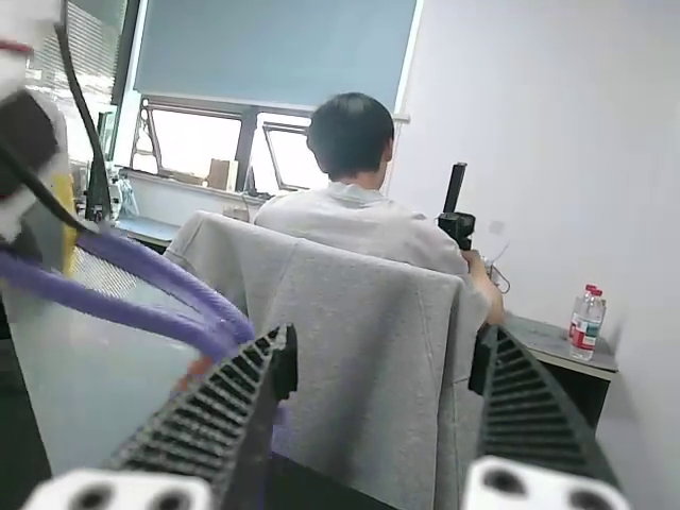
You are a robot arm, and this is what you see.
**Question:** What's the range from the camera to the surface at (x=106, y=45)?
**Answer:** 8.5ft

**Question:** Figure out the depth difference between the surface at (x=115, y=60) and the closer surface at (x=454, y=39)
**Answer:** 2.5ft

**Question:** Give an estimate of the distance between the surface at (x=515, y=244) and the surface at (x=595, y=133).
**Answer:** 1.5ft

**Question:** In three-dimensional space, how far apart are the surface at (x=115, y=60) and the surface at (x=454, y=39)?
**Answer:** 6.1ft

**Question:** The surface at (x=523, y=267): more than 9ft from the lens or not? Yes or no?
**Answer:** No

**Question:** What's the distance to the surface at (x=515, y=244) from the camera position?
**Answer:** 5.8ft

